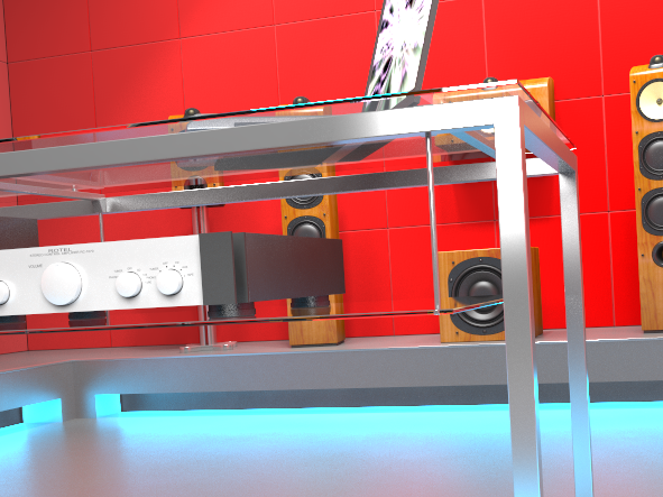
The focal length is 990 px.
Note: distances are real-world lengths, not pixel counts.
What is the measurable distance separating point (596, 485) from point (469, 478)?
33 cm

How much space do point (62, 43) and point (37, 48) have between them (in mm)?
148

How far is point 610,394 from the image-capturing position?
12.2 ft

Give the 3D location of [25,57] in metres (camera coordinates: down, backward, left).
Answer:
(-0.98, -5.28, 1.58)

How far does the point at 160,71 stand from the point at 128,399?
166 cm

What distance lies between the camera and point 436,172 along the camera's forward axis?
1487 mm

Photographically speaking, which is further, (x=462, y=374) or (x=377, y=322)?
(x=377, y=322)

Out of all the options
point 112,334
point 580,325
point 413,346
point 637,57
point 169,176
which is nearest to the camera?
point 580,325

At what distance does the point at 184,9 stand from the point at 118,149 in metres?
4.09

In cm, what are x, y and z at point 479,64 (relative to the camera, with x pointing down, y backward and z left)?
(-82, -449, -66)

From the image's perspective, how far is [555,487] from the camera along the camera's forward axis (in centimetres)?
229

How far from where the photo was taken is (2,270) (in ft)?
3.82

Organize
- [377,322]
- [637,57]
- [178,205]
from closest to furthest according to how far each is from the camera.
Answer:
[178,205] → [637,57] → [377,322]

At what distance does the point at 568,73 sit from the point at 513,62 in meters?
0.25

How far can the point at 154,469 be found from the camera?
2.89m

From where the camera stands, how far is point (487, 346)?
12.0ft

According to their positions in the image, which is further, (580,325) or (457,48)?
(457,48)

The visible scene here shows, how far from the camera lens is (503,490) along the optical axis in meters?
2.30

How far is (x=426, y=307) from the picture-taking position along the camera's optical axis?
1030 mm

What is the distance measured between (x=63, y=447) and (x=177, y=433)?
401 mm

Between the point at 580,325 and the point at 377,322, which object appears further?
the point at 377,322

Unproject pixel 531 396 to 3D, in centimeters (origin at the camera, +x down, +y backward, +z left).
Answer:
(14, -92, -19)

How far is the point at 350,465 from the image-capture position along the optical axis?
275 centimetres
